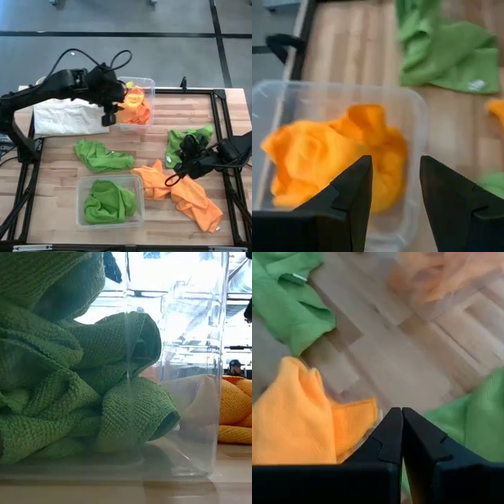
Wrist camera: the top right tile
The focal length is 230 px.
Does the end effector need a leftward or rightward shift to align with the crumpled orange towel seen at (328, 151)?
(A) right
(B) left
B
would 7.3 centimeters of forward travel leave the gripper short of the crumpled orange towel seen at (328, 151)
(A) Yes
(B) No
A
